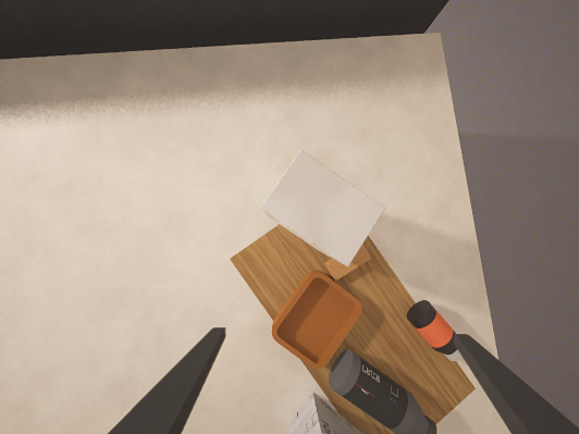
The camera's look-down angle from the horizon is 87°.
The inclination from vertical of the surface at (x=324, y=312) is 90°.
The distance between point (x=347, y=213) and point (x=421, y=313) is 27.3cm.
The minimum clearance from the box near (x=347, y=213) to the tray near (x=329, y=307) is 3.3cm.
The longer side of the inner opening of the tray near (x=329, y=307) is 10.8cm.
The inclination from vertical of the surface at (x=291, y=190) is 90°.
